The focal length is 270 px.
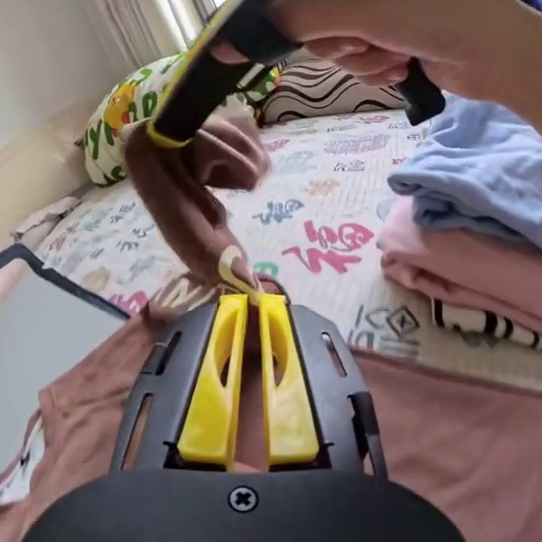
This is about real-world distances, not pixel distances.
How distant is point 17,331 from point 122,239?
42.8cm

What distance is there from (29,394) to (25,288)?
26.14 inches

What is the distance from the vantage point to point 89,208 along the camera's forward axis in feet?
3.871

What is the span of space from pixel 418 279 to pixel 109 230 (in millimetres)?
901

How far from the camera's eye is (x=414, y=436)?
0.599 ft

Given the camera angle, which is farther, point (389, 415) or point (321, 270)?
point (321, 270)

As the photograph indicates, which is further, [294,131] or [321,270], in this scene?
[294,131]

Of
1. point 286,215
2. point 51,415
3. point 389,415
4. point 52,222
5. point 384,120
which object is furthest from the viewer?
point 52,222

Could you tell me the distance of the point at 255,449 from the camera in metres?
0.200

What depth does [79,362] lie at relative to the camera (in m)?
0.329

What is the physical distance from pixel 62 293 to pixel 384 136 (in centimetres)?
100.2

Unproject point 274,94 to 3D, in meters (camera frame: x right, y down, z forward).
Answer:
(0.028, -0.839, 1.126)

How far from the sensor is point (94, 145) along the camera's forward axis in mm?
1239

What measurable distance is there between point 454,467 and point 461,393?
0.227 ft

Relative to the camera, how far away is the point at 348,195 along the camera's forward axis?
0.494 metres

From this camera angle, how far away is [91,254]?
720 mm

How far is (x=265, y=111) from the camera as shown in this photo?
118.6 cm

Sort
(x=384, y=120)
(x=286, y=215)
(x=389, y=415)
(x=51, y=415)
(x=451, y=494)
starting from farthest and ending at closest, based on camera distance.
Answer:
(x=384, y=120) → (x=286, y=215) → (x=51, y=415) → (x=389, y=415) → (x=451, y=494)

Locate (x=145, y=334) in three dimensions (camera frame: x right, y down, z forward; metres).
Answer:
(-0.178, 0.088, 0.346)

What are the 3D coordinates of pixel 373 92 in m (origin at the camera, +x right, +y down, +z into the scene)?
(0.425, -0.729, 0.922)

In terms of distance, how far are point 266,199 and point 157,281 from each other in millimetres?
288

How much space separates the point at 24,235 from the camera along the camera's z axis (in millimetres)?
1058

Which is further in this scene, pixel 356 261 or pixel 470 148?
pixel 356 261
